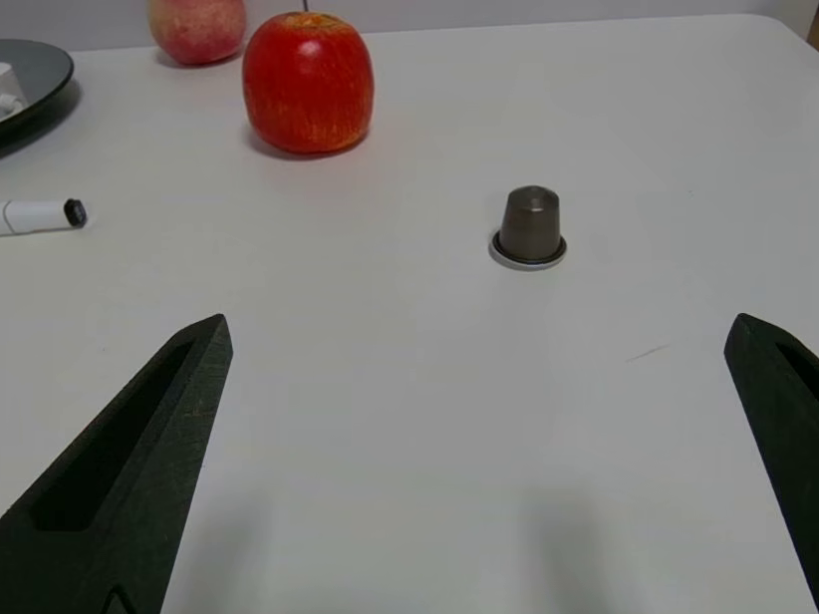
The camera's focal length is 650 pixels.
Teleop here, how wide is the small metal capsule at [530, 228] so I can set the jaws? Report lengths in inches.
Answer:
1.2
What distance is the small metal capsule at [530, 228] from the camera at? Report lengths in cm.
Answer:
28.4
